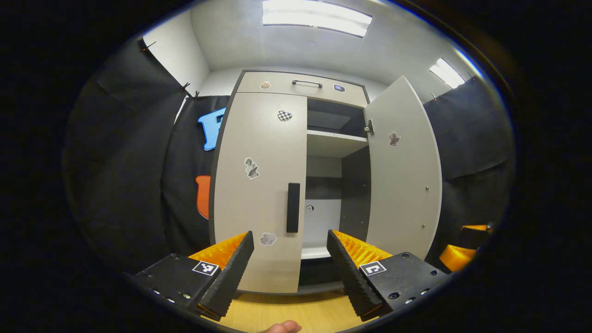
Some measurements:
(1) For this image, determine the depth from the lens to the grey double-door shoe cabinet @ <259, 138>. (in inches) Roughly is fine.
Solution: 15 inches
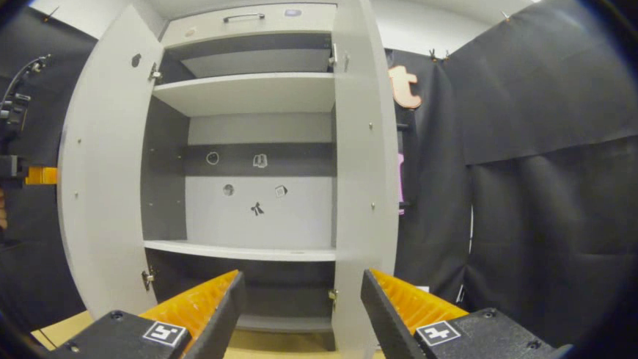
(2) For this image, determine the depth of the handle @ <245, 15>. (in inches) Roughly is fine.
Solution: 18 inches
